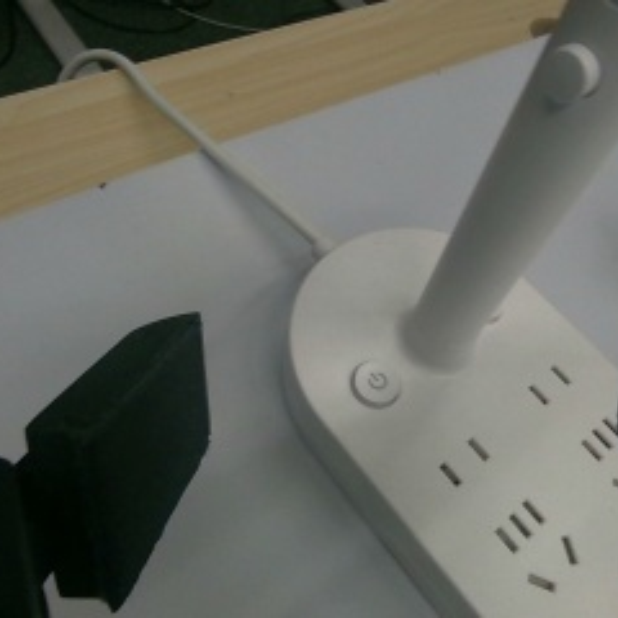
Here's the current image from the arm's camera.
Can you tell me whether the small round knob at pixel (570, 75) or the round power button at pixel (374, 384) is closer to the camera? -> small round knob
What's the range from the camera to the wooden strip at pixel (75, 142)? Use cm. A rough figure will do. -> 28
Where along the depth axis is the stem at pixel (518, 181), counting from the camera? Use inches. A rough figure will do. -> 5
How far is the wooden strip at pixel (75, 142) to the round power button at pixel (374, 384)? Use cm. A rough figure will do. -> 21
